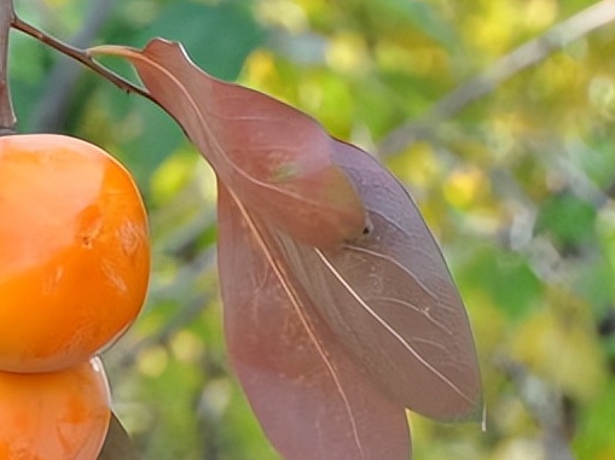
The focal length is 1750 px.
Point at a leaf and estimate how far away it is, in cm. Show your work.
Location: (254, 147)
Edges: (104, 46), (360, 233)
Apparent size = sqrt((360 - 104)**2 + (233 - 46)**2) = 317 px
Actual size ~ 8.6 cm
Distance from the camera = focal length * actual size / apparent size = 1750 * 8.6 / 317 = 47.5 cm
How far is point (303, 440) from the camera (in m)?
0.495
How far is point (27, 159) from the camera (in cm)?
45.0
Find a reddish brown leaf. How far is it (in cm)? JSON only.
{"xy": [307, 378], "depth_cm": 49.8}
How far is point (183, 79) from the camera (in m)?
0.480
